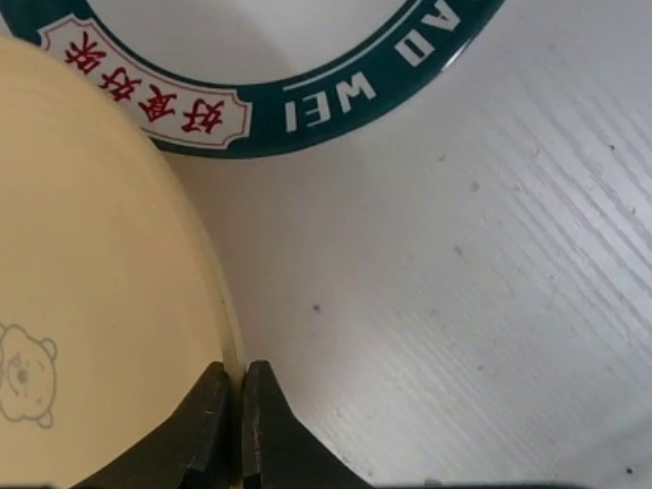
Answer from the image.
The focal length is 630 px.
pixel (204, 439) / pixel (475, 95) distance (centimeters): 13.9
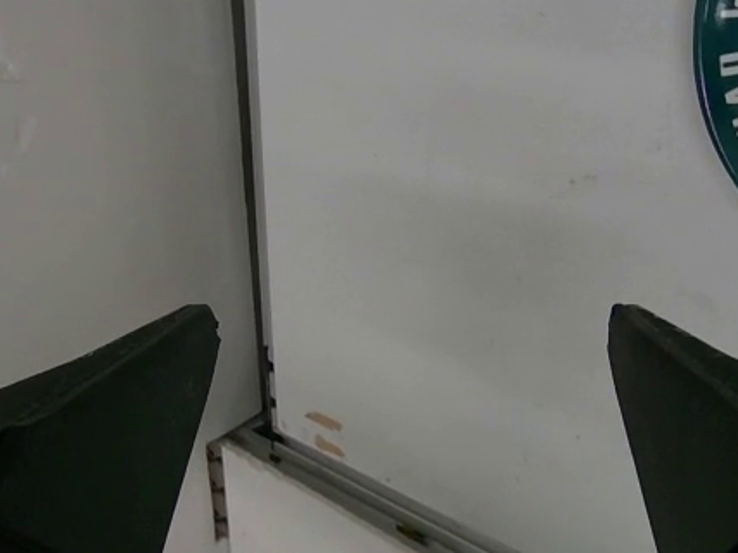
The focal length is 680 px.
pixel (572, 168) / pixel (38, 26) distance (centimeters): 29.6
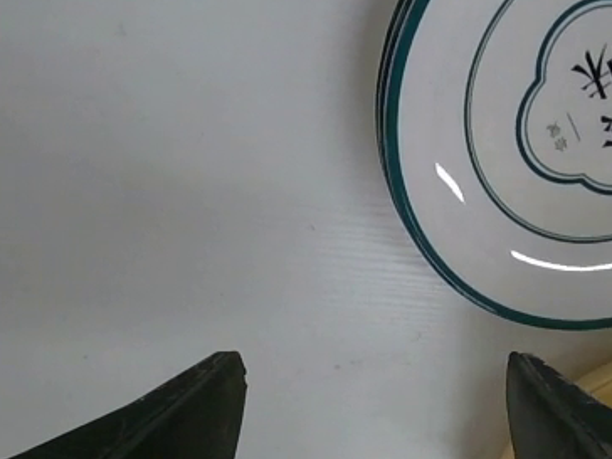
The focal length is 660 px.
pixel (110, 174) / pixel (321, 2) distance (centimeters): 10.1
